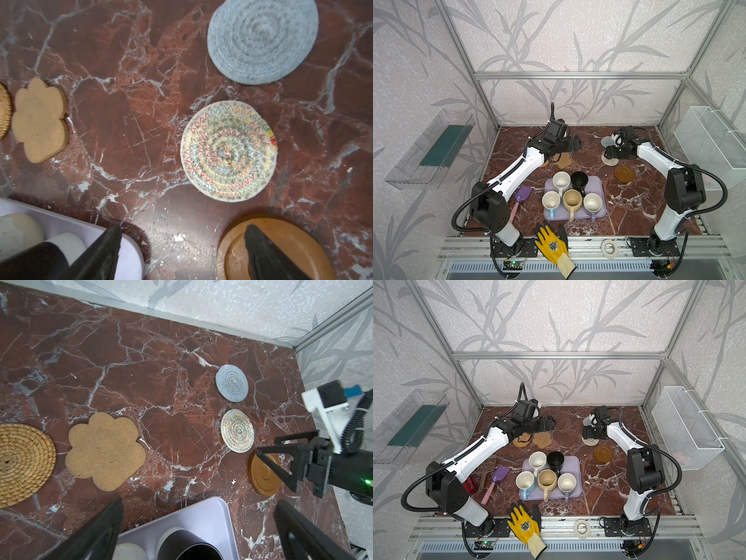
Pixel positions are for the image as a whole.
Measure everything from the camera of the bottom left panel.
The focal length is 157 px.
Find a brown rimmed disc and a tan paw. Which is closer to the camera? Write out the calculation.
Brown rimmed disc: at (264, 474), depth: about 41.1 cm
Tan paw: at (104, 451), depth: about 27.2 cm
Depths: 27.2 < 41.1
Closer to the camera: tan paw
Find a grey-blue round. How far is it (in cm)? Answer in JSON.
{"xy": [232, 382], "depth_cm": 43.6}
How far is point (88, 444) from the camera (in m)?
0.264
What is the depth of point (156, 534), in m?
0.279
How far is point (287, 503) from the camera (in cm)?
8.7
